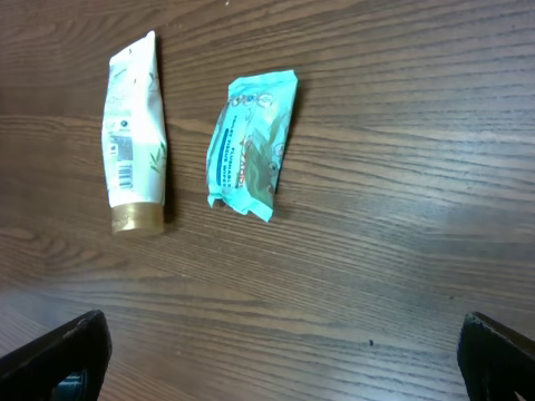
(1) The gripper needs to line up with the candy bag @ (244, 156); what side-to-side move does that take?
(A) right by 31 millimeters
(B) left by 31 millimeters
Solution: (B)
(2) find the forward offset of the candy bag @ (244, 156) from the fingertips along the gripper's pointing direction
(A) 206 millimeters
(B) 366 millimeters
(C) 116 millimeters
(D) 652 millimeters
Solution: (A)
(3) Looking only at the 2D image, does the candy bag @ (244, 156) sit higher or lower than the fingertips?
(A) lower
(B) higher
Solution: (B)
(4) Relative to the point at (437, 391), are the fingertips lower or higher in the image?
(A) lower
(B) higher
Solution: (B)
